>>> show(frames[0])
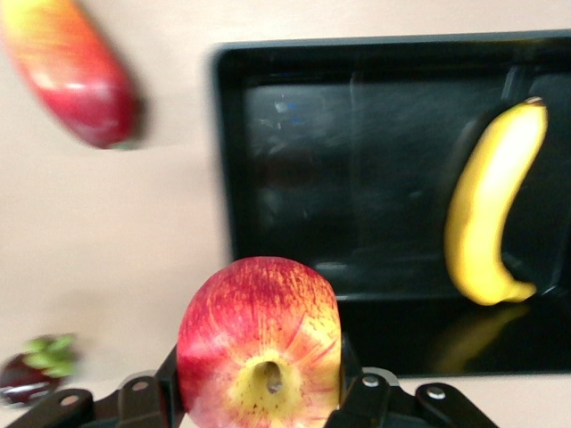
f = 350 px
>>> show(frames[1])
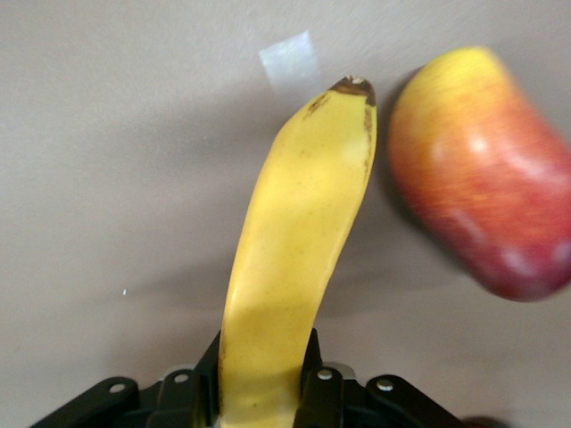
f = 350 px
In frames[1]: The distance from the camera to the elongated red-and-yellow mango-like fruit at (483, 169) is 13cm.
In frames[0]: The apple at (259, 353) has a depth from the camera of 12cm.
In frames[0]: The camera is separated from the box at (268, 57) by 22cm.
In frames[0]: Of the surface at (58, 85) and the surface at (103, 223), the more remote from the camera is the surface at (103, 223).
